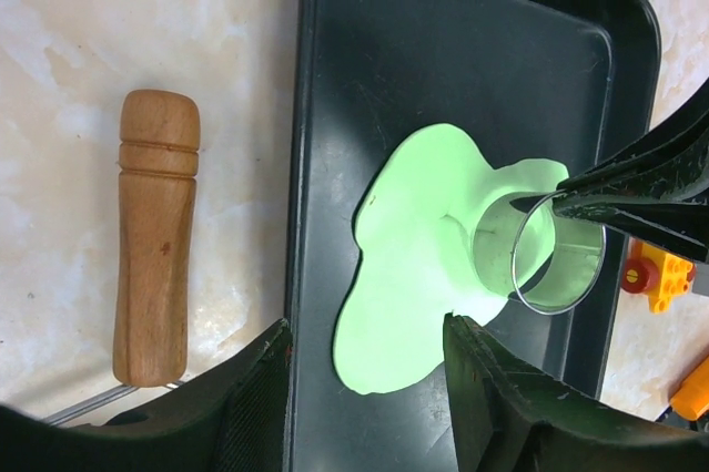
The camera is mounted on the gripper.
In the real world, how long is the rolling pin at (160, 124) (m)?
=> about 0.114 meters
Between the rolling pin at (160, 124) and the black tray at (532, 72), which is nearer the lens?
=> the rolling pin
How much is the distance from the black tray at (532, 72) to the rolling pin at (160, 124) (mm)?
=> about 216 millimeters
